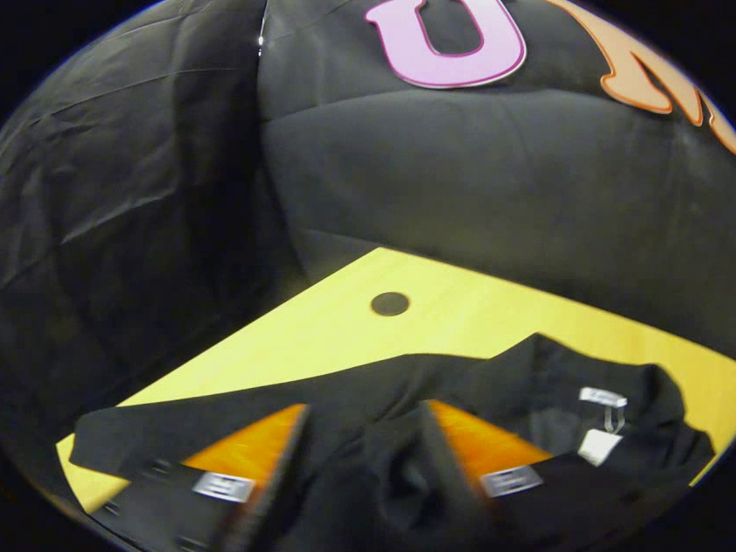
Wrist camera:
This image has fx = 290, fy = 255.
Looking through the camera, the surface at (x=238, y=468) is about 0.059 meters away.
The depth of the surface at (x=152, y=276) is 0.568 meters.
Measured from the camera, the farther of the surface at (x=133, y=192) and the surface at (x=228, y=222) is the surface at (x=228, y=222).
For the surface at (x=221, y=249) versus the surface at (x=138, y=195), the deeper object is the surface at (x=221, y=249).
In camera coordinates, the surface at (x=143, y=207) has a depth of 0.500 meters.
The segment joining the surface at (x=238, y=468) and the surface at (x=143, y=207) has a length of 0.699 meters.
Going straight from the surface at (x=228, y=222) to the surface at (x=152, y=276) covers 0.264 meters.
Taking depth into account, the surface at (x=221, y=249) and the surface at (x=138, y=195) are 0.304 meters apart.
